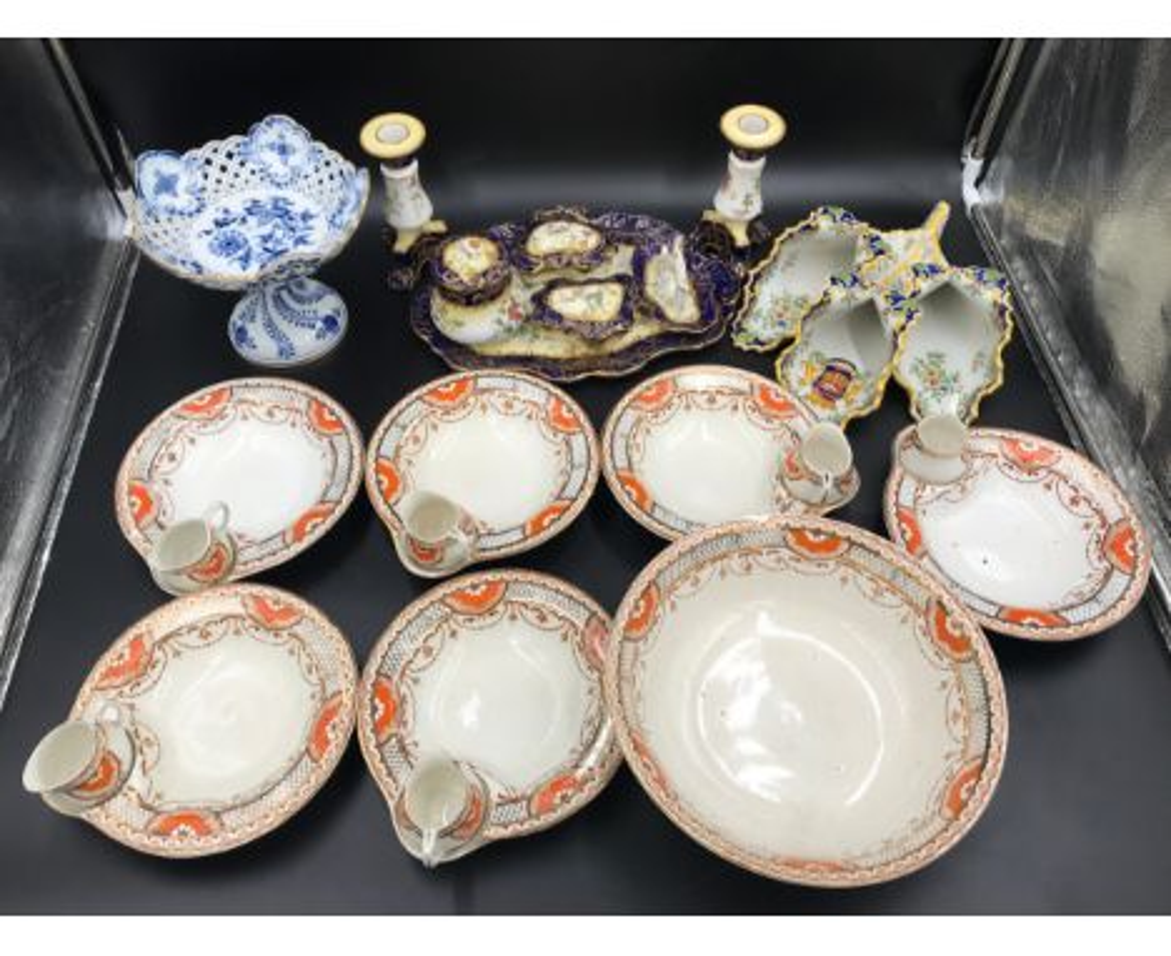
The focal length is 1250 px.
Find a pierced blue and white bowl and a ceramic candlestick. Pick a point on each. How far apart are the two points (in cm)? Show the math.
Pierced blue and white bowl: at (256, 231), depth ≈ 111.6 cm
Ceramic candlestick: at (404, 191), depth ≈ 112.3 cm
Difference in the image plane ≈ 13.6 cm
Depth difference = 112.3 - 111.6 = 0.7 cm
Straight-line distance = √(difference in the image plane² + depth difference²) = √(13.6² + 0.7²) = 13.6 cm
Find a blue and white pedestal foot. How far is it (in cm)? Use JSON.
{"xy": [288, 324], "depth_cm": 110.4}
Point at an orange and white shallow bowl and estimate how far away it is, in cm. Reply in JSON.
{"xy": [806, 701], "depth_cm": 87.3}
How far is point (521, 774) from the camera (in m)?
0.888
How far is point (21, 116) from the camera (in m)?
1.093
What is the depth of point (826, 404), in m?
1.071
